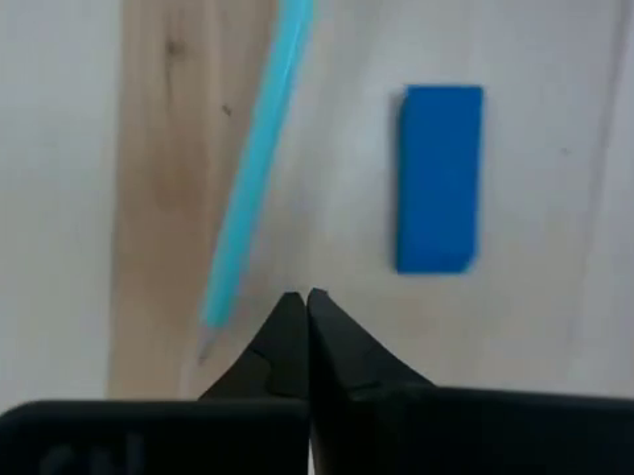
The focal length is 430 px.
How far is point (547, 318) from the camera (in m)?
0.118
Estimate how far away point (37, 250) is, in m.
0.112
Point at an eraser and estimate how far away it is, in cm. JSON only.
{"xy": [441, 107], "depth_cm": 10.7}
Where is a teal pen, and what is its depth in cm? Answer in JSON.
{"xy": [285, 33], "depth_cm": 10.7}
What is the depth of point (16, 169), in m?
0.109
